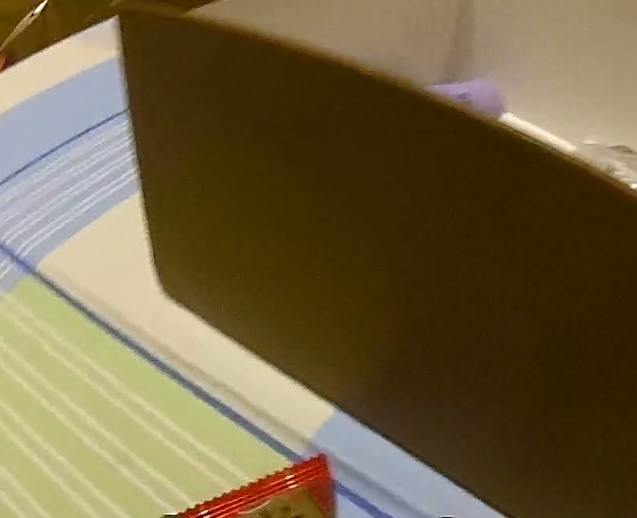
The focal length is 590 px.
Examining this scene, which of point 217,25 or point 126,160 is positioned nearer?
point 217,25

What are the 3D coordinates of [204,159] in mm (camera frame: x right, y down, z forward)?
(-34, -31, 177)

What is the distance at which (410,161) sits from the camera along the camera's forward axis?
0.131m

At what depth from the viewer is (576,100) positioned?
1.085 feet

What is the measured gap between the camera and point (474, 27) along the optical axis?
348 mm

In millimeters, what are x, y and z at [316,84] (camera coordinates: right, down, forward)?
(0, -41, 136)

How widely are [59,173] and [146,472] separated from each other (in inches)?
7.32

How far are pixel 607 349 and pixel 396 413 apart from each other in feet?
0.269

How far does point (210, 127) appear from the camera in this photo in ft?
0.549

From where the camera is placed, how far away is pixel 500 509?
17.7cm

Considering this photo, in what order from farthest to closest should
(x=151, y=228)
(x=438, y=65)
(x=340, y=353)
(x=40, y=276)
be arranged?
1. (x=438, y=65)
2. (x=40, y=276)
3. (x=151, y=228)
4. (x=340, y=353)

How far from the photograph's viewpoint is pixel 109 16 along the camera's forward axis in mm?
1097

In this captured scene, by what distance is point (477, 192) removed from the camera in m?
0.125

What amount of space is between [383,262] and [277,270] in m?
0.043

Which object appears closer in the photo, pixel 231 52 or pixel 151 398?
pixel 231 52

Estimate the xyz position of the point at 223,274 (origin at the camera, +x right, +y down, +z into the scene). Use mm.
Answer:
(-33, 5, 205)

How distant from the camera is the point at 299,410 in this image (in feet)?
0.658

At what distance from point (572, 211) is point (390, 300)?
62 mm

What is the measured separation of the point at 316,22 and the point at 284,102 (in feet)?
0.391

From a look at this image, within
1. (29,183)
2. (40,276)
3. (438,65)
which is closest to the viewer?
(40,276)

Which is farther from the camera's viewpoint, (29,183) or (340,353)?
(29,183)

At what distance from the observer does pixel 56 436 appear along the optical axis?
0.186m

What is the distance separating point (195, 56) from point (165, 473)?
0.128m
